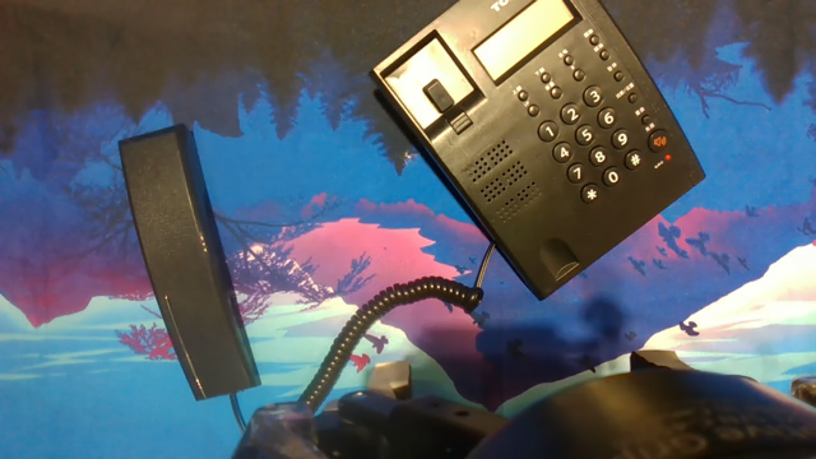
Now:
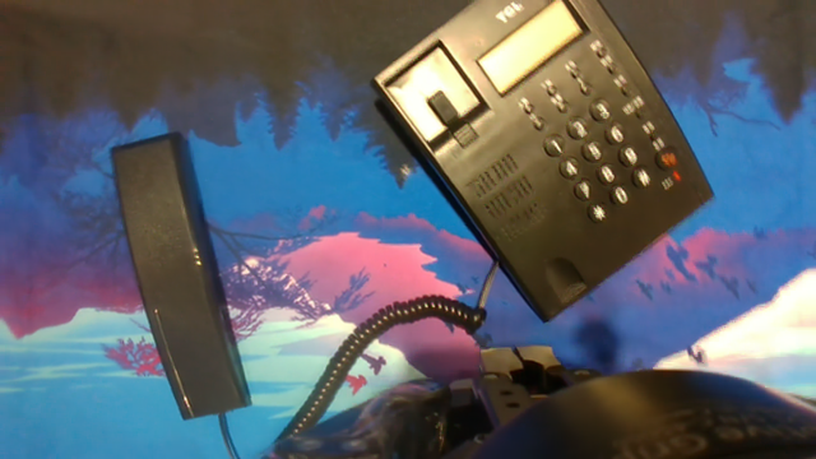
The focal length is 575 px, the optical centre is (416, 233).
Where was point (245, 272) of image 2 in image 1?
[250, 258]
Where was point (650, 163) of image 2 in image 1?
[642, 146]
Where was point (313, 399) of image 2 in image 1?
[319, 378]
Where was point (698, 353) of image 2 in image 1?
[691, 328]
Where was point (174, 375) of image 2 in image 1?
[185, 358]
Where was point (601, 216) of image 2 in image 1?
[593, 196]
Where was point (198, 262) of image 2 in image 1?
[205, 249]
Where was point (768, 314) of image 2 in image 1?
[758, 288]
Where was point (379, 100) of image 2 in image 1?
[377, 89]
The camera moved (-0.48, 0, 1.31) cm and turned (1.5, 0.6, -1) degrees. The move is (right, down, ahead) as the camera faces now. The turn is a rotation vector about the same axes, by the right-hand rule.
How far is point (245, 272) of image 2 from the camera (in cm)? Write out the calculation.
Same point in image 1: (250, 258)
Lens distortion: small
Without the rotation = (250, 258) rotated by (-1.5, -0.6, 1) degrees = (243, 270)
Shift in x = 243 - 245 = -2 px, too small to triangulate
Depth by eye ≈ 41.2 cm
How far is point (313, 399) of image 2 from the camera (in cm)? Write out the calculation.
Same point in image 1: (319, 378)
Lens distortion: small
Without the rotation = (319, 378) rotated by (-1.5, -0.6, 1) degrees = (309, 393)
Shift in y = 393 - 399 = -6 px, too small to triangulate
Depth by eye ≈ 40.7 cm
